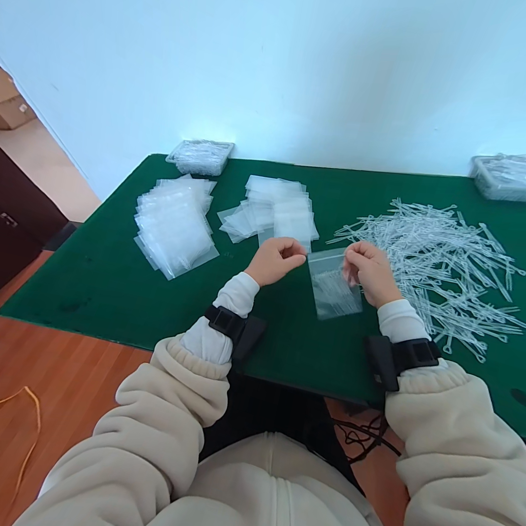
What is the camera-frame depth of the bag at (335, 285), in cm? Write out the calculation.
Opposite edges: (329, 249), (341, 316)
Actual size parallel to the image plane ≈ 11.9 cm
Size in the image = √((341 - 329)² + (316 - 249)²) = 68 px
Focal length ≈ 240 px
Distance from the camera = focal length · actual size / size in the image = 240 · 11.9 / 68 = 42.0 cm
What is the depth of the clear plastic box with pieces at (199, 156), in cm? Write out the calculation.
Opposite edges: (167, 156), (227, 160)
Actual size parallel to the image plane ≈ 18.3 cm
Size in the image = √((227 - 167)² + (160 - 156)²) = 60 px
Distance from the camera = focal length · actual size / size in the image = 240 · 18.3 / 60 = 73.2 cm
